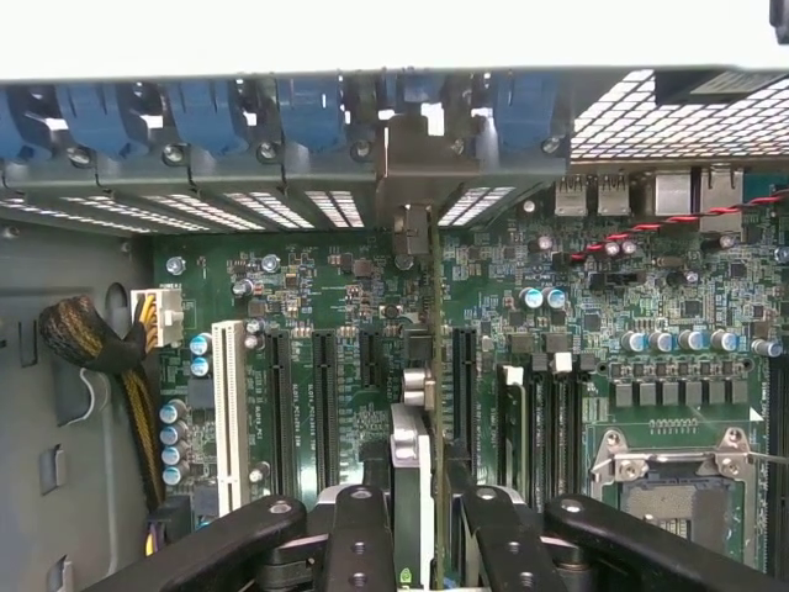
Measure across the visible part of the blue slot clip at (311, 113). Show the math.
True size ≈ 1.2 cm
Edge pixels: (280, 116), (341, 112)
Size in the image = √((341 - 280)² + (116 - 112)²) = 61 px
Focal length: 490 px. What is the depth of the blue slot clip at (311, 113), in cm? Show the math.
Depth = focal length × true size / size in the image = 490 × 1.2 / 61 = 9.6 cm
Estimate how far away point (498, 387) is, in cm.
21.6
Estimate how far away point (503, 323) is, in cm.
21.6
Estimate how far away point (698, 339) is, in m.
0.208
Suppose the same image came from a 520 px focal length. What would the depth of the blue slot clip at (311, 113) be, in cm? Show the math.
Depth = focal length × true size / size in the image = 520 × 1.2 / 61 = 10.2 cm
